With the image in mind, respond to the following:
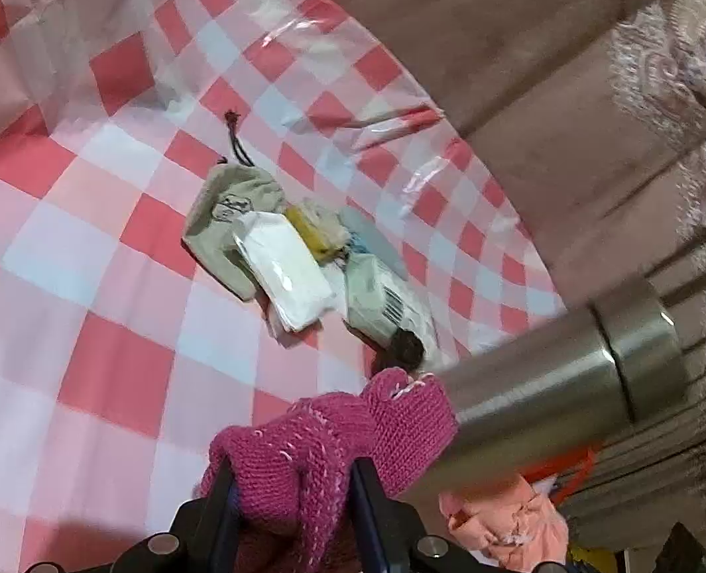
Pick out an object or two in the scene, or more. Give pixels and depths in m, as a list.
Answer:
- beige pouch (223,216): 0.290 m
- magenta knitted glove (303,468): 0.098 m
- checked tablecloth (51,275): 0.168 m

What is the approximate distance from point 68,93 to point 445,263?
55.0cm

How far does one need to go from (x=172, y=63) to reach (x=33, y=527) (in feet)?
1.208

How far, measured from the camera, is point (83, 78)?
21.4 centimetres

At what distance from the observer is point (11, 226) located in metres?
0.160

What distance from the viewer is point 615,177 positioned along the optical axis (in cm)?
59.2

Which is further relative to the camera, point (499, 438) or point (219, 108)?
point (219, 108)

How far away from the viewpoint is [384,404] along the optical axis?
124 mm

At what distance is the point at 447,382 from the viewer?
18.2cm

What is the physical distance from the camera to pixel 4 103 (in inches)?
6.11

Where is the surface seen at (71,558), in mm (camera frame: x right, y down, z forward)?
(-111, 105, 107)

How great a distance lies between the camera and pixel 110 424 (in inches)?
6.14

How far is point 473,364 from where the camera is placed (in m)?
0.180

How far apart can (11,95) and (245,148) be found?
249mm

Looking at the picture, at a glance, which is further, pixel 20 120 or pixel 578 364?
pixel 20 120

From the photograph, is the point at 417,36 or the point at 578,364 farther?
the point at 417,36

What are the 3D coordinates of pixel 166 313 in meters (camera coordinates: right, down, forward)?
(-0.106, 0.013, 0.216)

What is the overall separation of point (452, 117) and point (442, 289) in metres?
0.275
